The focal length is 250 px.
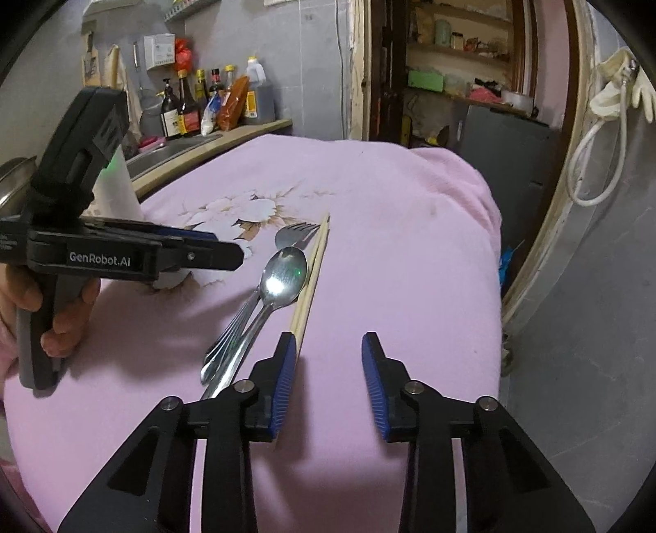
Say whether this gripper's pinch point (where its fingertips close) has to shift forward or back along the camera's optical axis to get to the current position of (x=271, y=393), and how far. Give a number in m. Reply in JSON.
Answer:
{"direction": "back", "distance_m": 0.053}

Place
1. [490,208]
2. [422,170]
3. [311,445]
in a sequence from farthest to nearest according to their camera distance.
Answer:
[422,170]
[490,208]
[311,445]

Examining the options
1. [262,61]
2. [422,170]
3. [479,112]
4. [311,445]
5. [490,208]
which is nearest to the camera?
[311,445]

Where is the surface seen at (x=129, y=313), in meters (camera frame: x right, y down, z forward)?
(-0.162, 0.033, 0.160)

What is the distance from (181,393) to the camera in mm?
121

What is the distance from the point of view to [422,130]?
5.387 feet

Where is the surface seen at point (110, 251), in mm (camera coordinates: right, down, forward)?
(-94, -10, 80)

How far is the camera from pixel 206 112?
647 millimetres

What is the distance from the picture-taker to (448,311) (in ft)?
0.511

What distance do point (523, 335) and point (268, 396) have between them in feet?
3.685

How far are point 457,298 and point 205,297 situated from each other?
187 millimetres

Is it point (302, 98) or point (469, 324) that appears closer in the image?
point (469, 324)

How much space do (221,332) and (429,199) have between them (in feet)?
0.836

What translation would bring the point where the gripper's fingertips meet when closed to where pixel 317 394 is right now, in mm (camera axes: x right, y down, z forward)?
(-5, 27, -7)

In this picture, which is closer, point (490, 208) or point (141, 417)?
point (141, 417)

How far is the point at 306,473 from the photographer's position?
0.091 meters

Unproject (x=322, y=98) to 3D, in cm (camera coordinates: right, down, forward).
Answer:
(-0.9, -55.4, 65.6)

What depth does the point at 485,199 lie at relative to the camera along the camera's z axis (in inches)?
11.05

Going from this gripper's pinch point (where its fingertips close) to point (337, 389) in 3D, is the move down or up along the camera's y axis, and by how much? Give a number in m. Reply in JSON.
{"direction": "down", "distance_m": 0.025}

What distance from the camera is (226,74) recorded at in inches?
26.50

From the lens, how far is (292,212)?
0.864 feet

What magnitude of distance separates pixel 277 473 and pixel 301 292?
118mm

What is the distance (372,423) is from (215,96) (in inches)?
36.70

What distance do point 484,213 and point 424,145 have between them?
1629 millimetres

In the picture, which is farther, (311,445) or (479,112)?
(479,112)

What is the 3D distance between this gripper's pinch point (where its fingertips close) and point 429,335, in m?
0.065

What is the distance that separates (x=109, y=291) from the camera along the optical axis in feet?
0.573
